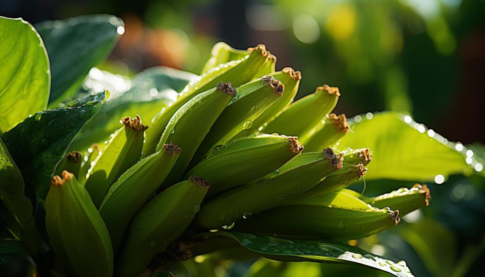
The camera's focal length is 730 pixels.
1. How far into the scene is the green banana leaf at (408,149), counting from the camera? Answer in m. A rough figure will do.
0.66 metres
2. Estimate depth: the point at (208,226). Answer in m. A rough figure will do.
0.50 metres
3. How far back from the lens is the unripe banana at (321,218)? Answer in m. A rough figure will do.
0.51 metres
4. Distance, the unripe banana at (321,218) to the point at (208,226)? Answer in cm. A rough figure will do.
8 centimetres
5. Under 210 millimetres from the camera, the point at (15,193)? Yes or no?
no
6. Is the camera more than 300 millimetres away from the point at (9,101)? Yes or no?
yes
